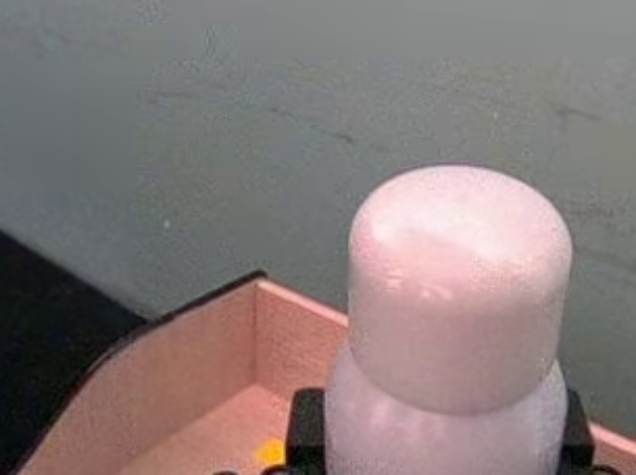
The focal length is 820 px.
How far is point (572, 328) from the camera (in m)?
0.371
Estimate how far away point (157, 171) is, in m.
0.539
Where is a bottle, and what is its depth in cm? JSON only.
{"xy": [447, 386], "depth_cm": 11.9}
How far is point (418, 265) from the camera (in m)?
0.115
